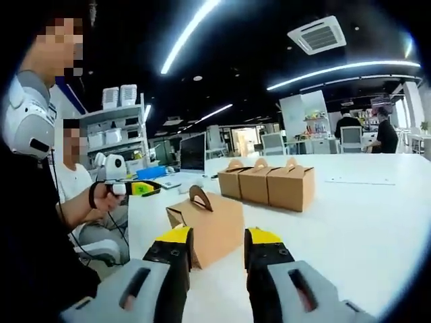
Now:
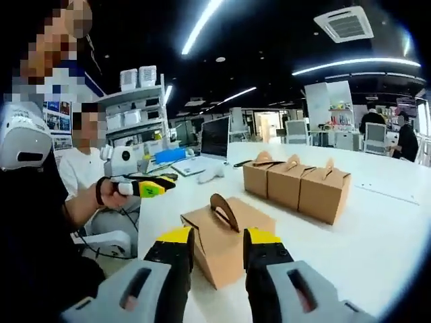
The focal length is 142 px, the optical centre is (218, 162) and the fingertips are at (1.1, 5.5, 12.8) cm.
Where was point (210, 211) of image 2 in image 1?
[190, 202]
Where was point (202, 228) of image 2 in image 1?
[184, 212]
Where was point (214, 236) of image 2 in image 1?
[195, 219]
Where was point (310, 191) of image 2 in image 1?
[276, 185]
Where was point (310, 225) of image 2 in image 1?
[280, 214]
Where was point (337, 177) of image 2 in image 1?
[298, 171]
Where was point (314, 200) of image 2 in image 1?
[281, 192]
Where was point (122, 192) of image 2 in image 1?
[116, 192]
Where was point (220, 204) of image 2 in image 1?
[197, 192]
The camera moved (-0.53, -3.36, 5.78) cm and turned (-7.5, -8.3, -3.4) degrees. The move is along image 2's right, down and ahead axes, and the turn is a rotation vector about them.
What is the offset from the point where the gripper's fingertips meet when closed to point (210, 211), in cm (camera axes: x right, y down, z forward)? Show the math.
Match in image 1: (190, 202)
Lens distortion: small
Corrected for the turn = (190, 202) rotated by (7.5, 8.3, 3.4) degrees = (210, 181)
Parallax in y = 181 − 211 = -30 px
Pixels from centre = 181 − 162 = 19 px
Depth = (focal length × move down − pixels from centre × move ahead) ÷ parallax = (142 × (-3.36) − 19 × 5.78) ÷ (-30) = (-477.12 − 109.82) ÷ (-30) = -586.94 ÷ (-30) = 19.6 cm
Right of the camera ≈ -1.2 cm
Down from the camera ≈ 7.0 cm
Offset = (right, down, depth) − fingertips = (-1.2, 7.0, 19.6) − (1.1, 5.5, 12.8) = (-2.3, 1.5, 6.8) cm
Between the fingers? no
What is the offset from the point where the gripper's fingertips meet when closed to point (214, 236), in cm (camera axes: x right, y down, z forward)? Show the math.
Match in image 1: (195, 219)
Lens distortion: too large to triangulate
Depth by eye ≈ 14.0 cm
Right of the camera ≈ -0.4 cm
Down from the camera ≈ 8.1 cm
Offset = (right, down, depth) − fingertips = (-0.4, 8.1, 14.0) − (1.1, 5.5, 12.8) = (-1.5, 2.6, 1.2) cm
Between the fingers? no
